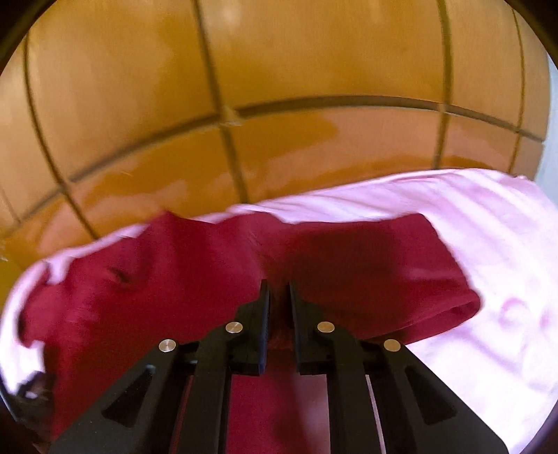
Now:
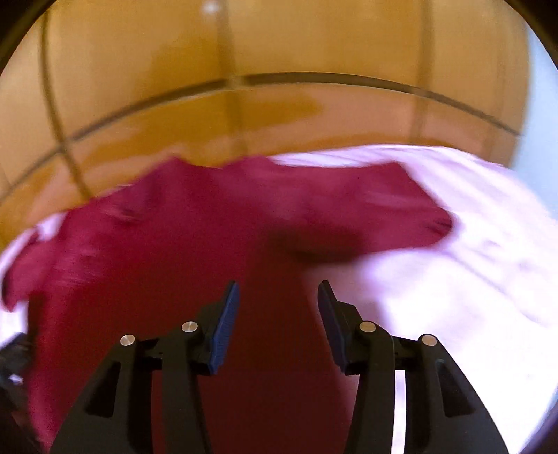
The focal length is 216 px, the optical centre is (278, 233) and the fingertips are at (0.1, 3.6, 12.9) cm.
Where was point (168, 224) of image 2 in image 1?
[164, 289]
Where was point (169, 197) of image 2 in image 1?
[162, 258]
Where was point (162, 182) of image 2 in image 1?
[154, 242]
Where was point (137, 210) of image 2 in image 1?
[131, 274]
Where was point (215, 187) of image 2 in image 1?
[212, 245]
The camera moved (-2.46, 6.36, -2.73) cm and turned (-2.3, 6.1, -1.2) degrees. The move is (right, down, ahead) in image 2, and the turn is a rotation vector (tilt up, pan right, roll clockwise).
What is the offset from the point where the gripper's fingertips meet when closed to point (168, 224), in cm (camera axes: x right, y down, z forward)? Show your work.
Same point in image 1: (164, 289)
Lens distortion: too large to triangulate
Estimated depth ≈ 20.6 cm
Right of the camera ≈ -11.6 cm
Down from the camera ≈ -1.0 cm
From the fingertips = (right, down, depth) − fingertips = (-11.6, -1.0, 20.6) − (0.1, 3.6, 12.9) = (-11.7, -4.6, 7.7) cm
Would closing now pinch that exact spot? no
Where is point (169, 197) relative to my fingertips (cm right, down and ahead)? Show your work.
Same point in image 1: (162, 258)
Lens distortion: too large to triangulate
Estimated depth ≈ 23.1 cm
Right of the camera ≈ -13.1 cm
Down from the camera ≈ -4.4 cm
From the fingertips = (right, down, depth) − fingertips = (-13.1, -4.4, 23.1) − (0.1, 3.6, 12.9) = (-13.2, -8.0, 10.2) cm
Would closing now pinch that exact spot? no
